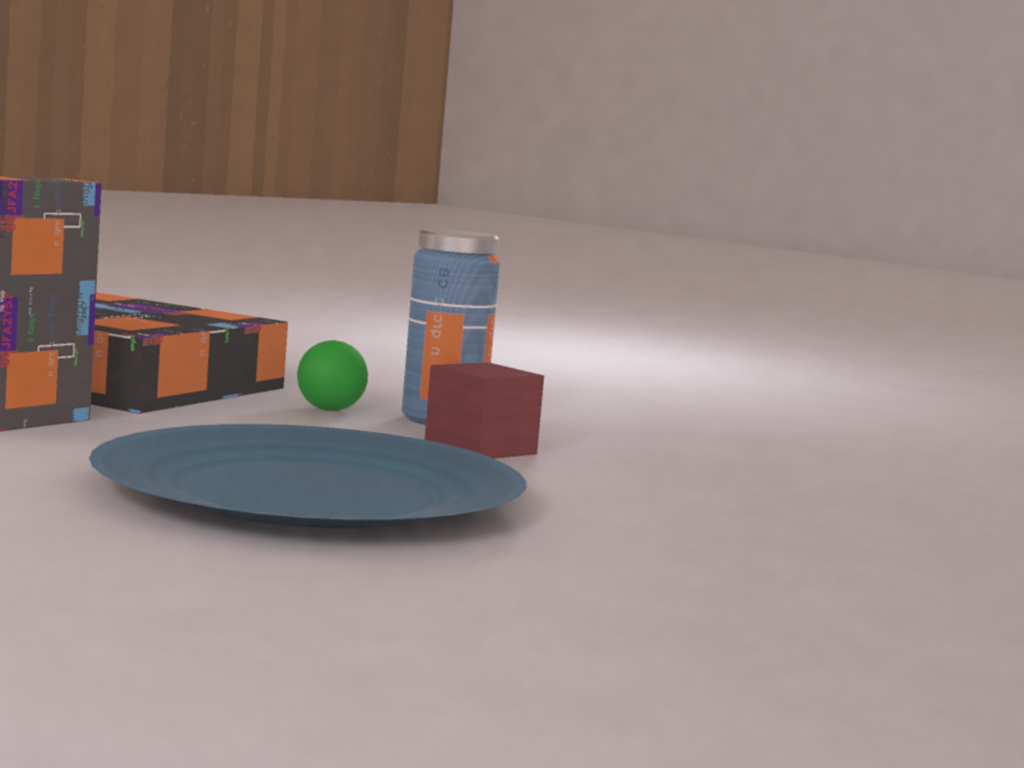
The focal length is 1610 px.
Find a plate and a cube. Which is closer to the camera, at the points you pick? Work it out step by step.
Plate: pixel (307, 474), depth ≈ 102.9 cm
Cube: pixel (485, 408), depth ≈ 113.9 cm
Depths: 102.9 < 113.9
Closer: plate
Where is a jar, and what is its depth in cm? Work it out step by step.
Pixel: (449, 308)
Edges: (408, 324), (493, 331)
Span in pixels = √((493 − 408)² + (331 − 324)²) = 85 px
Real span ≈ 6.7 cm
Distance = focal length × real span ÷ span in pixels = 1610 × 6.7 ÷ 85 = 126.9 cm
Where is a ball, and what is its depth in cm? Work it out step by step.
Pixel: (332, 375)
Edges: (297, 375), (367, 375)
Span in pixels = 367 − 297 = 70 px
Real span ≈ 5.5 cm
Distance = focal length × real span ÷ span in pixels = 1610 × 5.5 ÷ 70 = 126.5 cm
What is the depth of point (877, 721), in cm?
67.4
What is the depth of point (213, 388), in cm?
128.1
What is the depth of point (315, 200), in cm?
472.6
